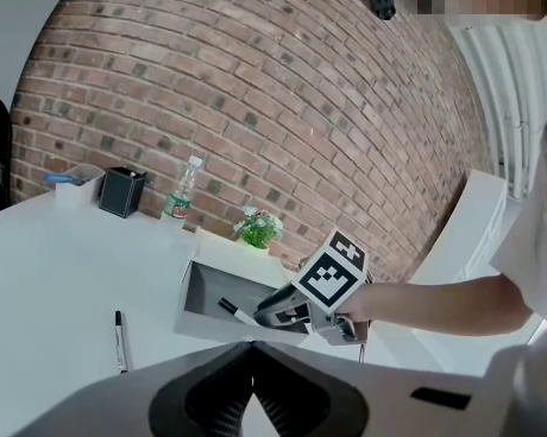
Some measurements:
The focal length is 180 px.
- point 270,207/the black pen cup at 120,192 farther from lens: point 270,207
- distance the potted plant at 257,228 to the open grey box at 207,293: 25.0 centimeters
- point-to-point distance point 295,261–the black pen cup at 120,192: 67.8 centimeters
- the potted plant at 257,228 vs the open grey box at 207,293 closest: the open grey box
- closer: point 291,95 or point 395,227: point 291,95
